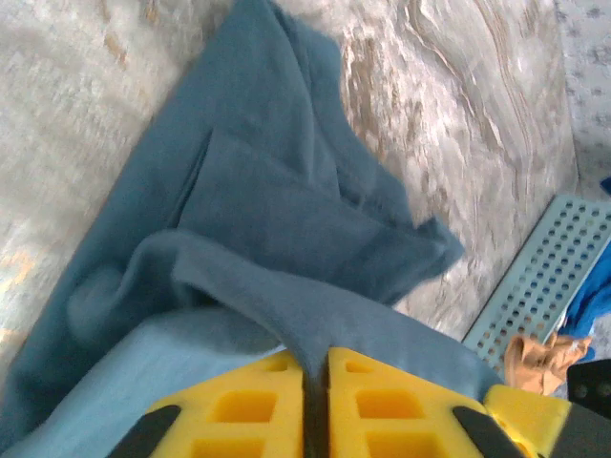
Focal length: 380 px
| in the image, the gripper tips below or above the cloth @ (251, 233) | below |
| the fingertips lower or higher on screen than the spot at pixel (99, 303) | lower |
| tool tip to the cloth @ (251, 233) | 11.5 cm |
